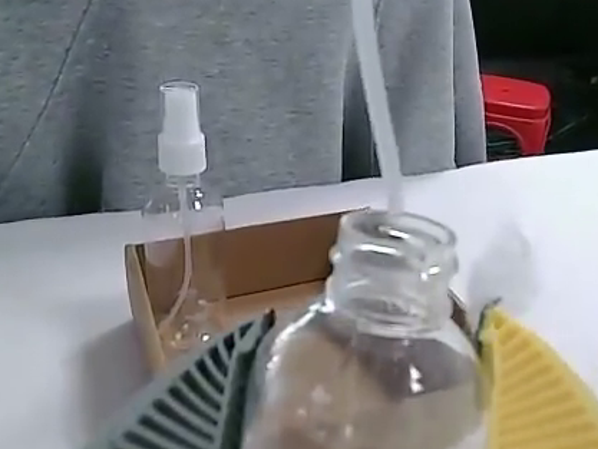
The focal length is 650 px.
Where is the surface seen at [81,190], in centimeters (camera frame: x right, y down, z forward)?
(-16.6, -2.7, 50.7)

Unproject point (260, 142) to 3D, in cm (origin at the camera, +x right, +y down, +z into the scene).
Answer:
(-3.1, -6.5, 51.9)

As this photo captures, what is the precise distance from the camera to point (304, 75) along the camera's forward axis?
50.3 cm

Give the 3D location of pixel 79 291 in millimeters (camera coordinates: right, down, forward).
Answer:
(-130, 40, 399)

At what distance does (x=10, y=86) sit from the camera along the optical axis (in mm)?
449

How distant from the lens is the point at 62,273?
0.410 m

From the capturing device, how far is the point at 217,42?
470 millimetres

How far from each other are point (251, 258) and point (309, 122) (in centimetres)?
17.4

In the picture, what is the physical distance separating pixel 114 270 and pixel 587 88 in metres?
1.623

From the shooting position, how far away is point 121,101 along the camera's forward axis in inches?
18.51

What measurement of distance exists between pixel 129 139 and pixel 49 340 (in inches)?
6.83

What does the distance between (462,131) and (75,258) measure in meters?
0.341

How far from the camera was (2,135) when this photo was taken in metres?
0.467

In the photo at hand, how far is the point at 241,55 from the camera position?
0.480 meters

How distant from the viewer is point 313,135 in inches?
20.83

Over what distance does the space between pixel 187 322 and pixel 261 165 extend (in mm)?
221

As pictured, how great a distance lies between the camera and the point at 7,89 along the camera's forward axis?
45.0 cm

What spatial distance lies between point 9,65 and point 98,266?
15.0 cm
